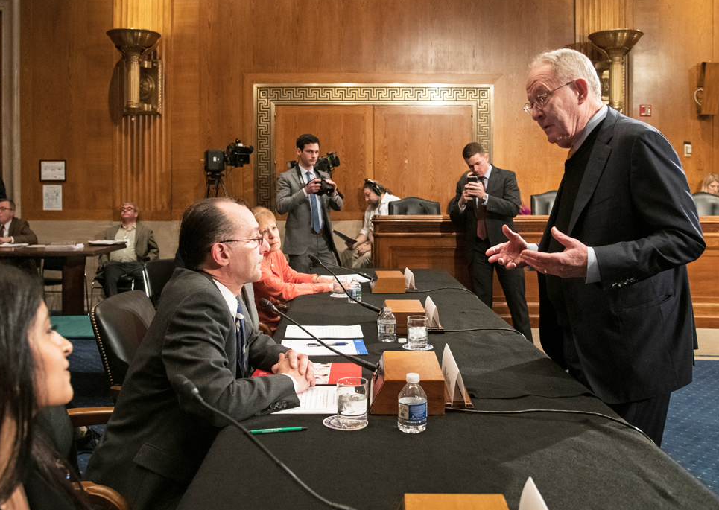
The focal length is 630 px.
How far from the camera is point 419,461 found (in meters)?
1.20

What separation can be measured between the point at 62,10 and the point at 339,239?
13.4 feet

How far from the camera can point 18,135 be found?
23.7 ft

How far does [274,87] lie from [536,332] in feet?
13.1

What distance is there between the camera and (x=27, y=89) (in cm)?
725

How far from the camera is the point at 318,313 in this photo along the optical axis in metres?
2.84

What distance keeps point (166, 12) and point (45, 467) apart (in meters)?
7.19

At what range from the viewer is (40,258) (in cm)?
540

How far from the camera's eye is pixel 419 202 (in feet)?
21.9

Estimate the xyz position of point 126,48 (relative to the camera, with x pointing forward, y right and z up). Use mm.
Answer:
(6900, -2543, 2259)

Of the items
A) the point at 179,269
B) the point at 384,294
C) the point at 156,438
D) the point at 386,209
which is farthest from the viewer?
the point at 386,209

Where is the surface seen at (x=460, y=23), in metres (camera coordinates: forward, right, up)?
(7.32, 1.17, 2.67)

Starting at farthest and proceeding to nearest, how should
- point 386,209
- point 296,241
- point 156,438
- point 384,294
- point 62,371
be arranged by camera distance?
point 386,209, point 296,241, point 384,294, point 156,438, point 62,371

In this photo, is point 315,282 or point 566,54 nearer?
point 566,54

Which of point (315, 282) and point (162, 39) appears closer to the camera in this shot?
point (315, 282)

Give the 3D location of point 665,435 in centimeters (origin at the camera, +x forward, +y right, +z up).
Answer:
(303, 146, -86)

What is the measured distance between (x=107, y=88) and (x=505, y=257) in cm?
648

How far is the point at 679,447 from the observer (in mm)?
2888

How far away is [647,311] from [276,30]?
638 cm

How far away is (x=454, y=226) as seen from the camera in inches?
209

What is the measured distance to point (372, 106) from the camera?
7291 millimetres

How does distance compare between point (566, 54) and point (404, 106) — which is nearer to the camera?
point (566, 54)

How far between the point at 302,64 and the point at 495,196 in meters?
3.25
